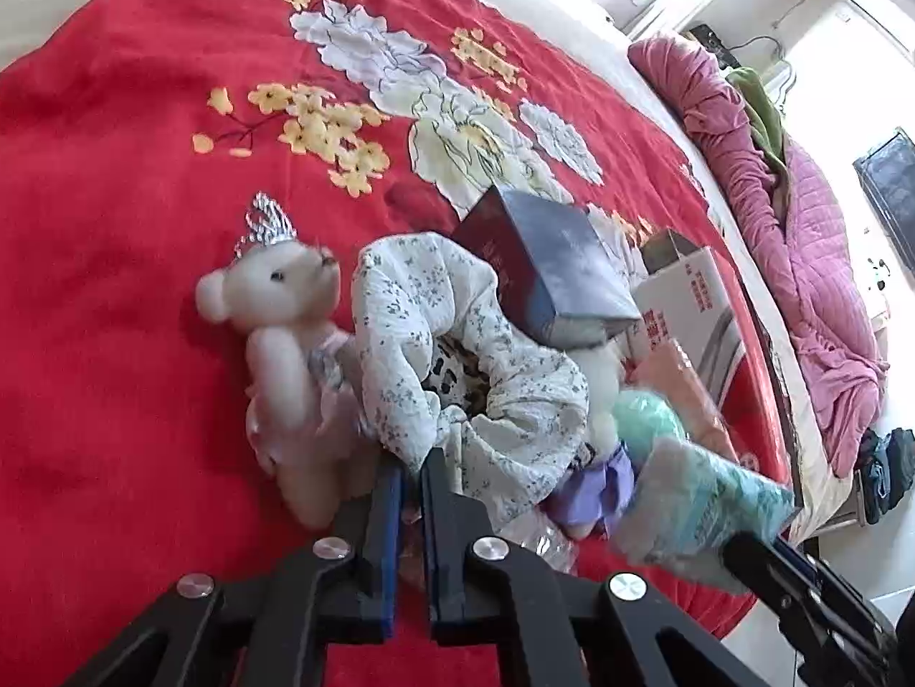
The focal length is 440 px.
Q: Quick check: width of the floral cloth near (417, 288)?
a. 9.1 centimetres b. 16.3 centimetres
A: a
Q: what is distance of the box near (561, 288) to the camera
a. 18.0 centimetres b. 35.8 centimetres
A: a
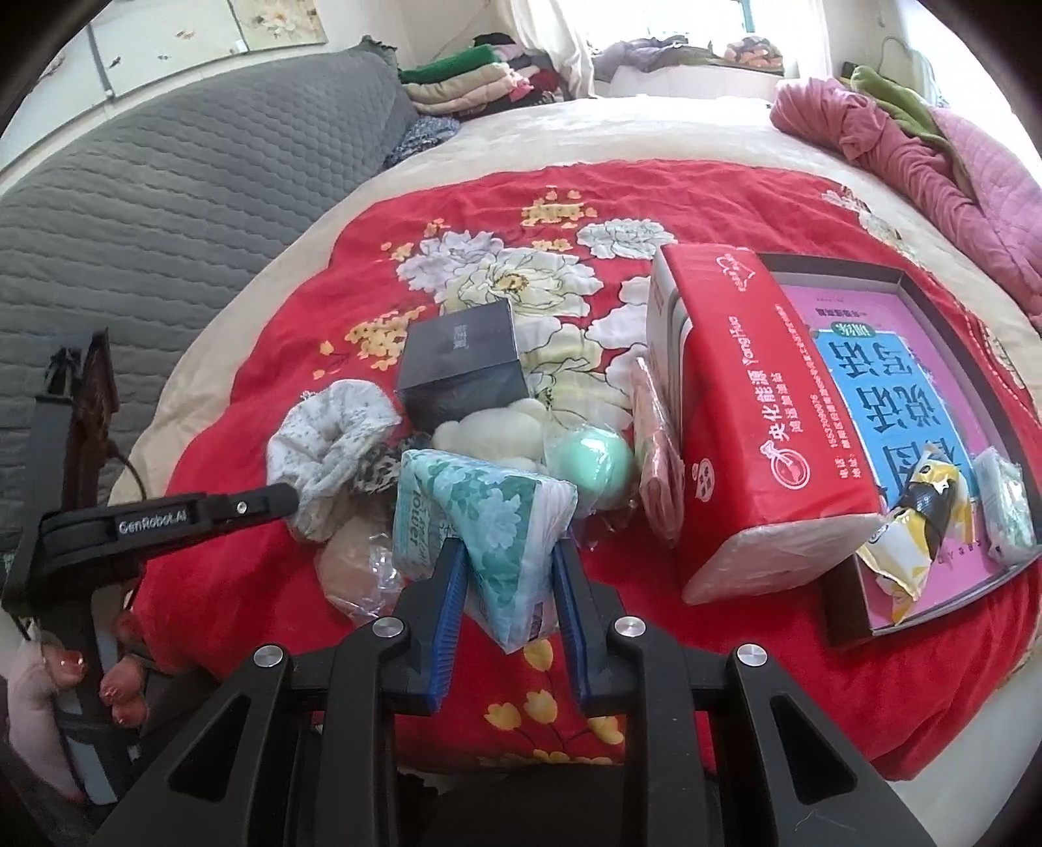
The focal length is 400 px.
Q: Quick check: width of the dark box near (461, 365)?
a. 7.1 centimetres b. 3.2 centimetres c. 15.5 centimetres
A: a
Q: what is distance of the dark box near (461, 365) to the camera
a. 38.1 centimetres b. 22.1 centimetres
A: b
